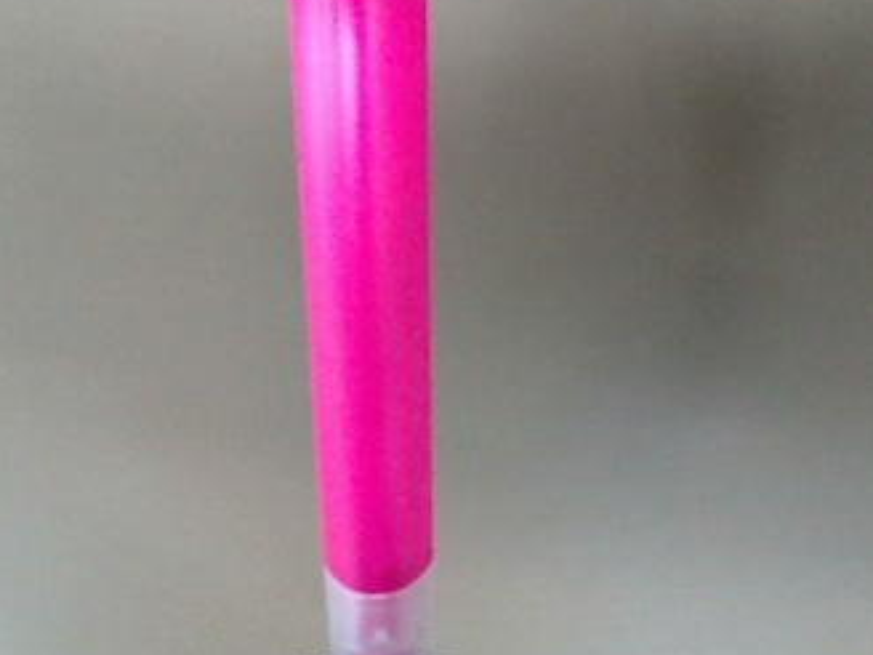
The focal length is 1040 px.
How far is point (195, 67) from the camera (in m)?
0.257
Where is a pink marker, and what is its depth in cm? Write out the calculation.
Location: (363, 217)
Edges: (305, 280), (433, 275)
Size in pixels = sqrt((433 - 305)^2 + (280 - 275)^2) = 128 px
Real size ≈ 1.4 cm
Depth = focal length * real size / size in pixels = 1040 * 1.4 / 128 = 11.4 cm
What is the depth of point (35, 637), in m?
0.419
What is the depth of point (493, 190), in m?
0.258
